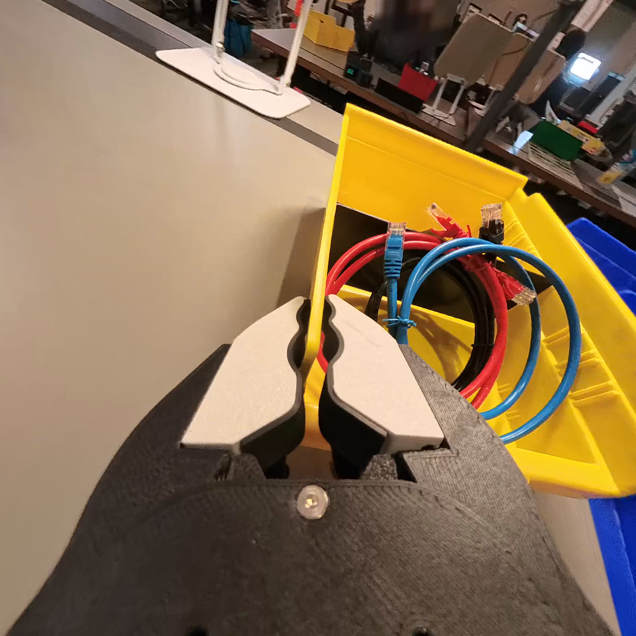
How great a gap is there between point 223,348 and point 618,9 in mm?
8305

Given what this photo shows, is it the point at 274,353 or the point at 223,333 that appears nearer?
the point at 274,353

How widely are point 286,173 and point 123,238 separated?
0.716 feet

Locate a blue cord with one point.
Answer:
(575, 344)

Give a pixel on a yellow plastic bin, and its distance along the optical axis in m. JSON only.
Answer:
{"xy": [413, 172], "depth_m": 0.296}

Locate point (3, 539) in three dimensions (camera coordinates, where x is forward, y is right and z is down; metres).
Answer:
(0.115, -0.135, 0.095)

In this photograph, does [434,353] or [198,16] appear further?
[198,16]

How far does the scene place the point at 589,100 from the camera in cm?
246.8

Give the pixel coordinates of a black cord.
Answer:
(482, 337)

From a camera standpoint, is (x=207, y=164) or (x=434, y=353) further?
(x=207, y=164)

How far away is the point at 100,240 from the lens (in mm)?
211

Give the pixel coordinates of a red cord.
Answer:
(495, 351)

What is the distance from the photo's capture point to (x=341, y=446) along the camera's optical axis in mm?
73

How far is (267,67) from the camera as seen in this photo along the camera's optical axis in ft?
10.82

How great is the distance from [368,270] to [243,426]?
0.642 ft

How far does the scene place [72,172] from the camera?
242 millimetres

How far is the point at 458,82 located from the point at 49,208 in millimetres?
1896

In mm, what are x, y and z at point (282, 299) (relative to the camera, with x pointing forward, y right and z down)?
(234, -31, -16)

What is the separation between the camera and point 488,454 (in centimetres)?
6.2

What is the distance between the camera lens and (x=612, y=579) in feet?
1.01

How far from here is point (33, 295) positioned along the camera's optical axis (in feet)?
0.57
